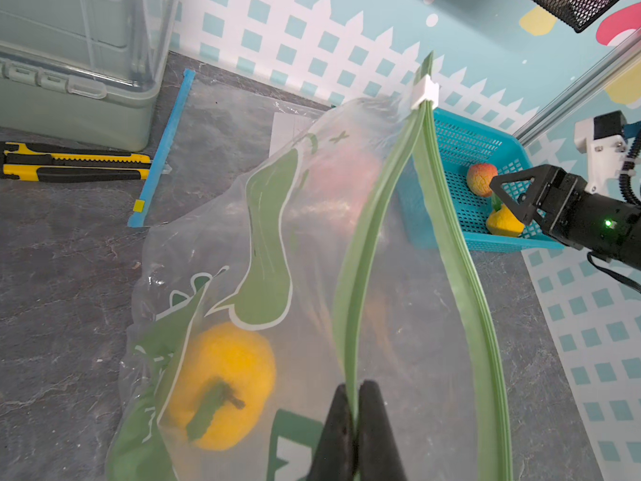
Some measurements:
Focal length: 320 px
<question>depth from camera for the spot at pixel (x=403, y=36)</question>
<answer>About 54.0 centimetres.</answer>
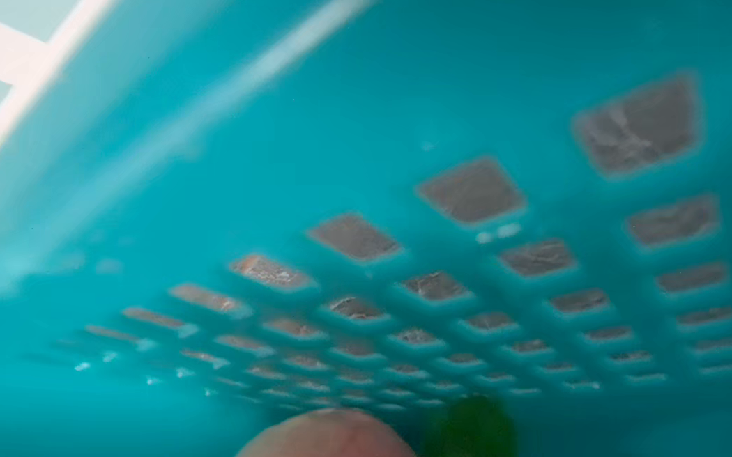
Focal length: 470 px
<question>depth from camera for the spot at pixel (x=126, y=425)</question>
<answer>About 10.4 centimetres.</answer>
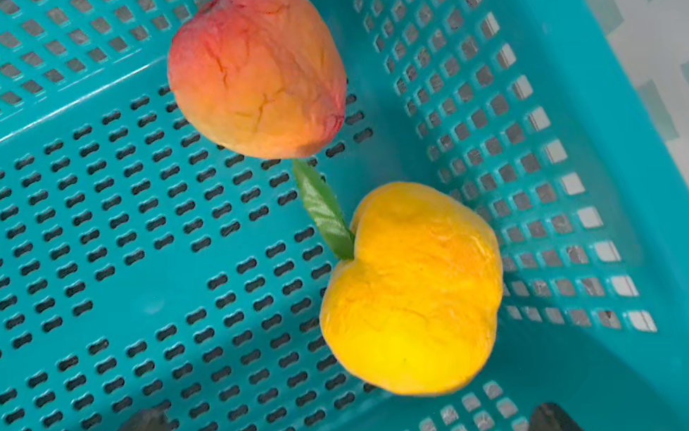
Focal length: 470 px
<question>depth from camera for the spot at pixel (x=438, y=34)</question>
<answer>About 17.9 centimetres.</answer>
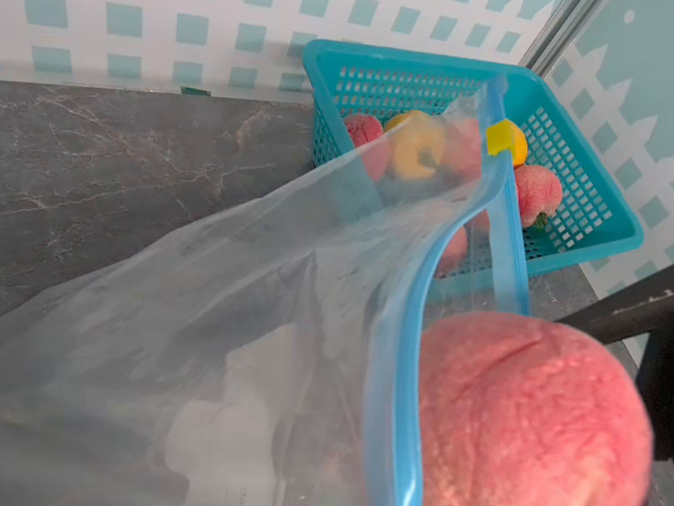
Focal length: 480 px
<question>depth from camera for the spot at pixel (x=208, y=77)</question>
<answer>About 57.0 centimetres.</answer>
